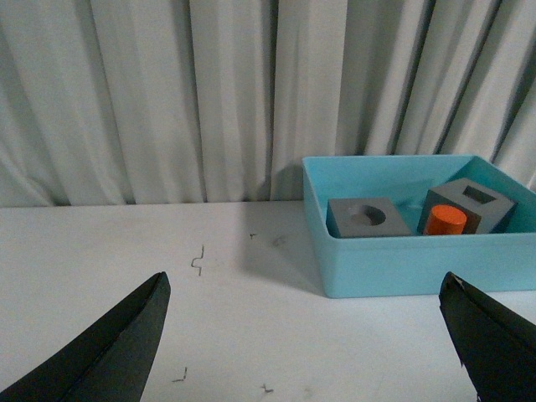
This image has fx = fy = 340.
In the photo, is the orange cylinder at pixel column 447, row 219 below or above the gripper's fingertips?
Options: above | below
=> above
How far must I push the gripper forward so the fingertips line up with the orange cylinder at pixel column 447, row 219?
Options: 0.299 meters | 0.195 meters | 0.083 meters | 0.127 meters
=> 0.299 meters
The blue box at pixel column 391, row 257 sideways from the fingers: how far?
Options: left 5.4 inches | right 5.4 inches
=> right 5.4 inches
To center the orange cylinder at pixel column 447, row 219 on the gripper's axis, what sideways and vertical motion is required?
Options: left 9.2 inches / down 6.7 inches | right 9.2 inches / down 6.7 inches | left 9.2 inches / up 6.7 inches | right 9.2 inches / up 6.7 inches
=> right 9.2 inches / down 6.7 inches
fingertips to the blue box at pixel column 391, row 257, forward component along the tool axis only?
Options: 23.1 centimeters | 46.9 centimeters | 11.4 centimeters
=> 23.1 centimeters
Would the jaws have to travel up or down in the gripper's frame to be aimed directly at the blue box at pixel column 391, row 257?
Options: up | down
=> down
